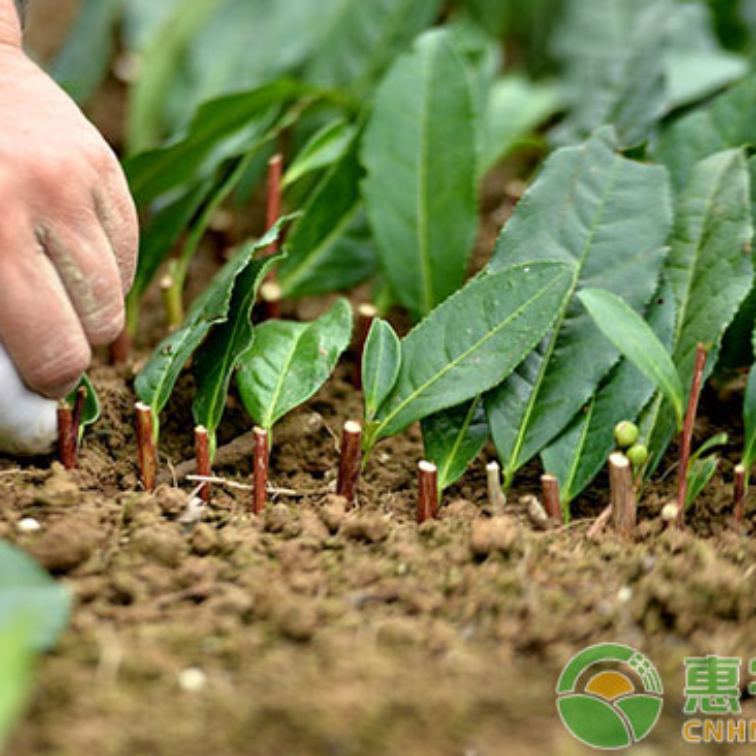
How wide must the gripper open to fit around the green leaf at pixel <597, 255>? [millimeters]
Approx. 44 mm
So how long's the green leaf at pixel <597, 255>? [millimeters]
Approx. 98 mm
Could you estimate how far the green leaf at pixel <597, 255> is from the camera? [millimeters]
Approx. 482 mm
